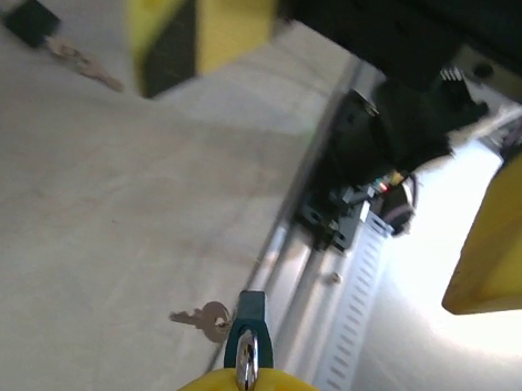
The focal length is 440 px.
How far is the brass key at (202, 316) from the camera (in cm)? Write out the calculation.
True size ≈ 2.5 cm
Edges: (196, 328), (211, 301)
Apparent size = sqrt((211 - 196)^2 + (328 - 301)^2) = 31 px
Depth = focal length * true size / apparent size = 440 * 2.5 / 31 = 35.5 cm
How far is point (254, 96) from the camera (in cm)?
43.9
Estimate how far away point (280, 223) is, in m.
0.41
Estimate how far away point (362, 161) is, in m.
0.42
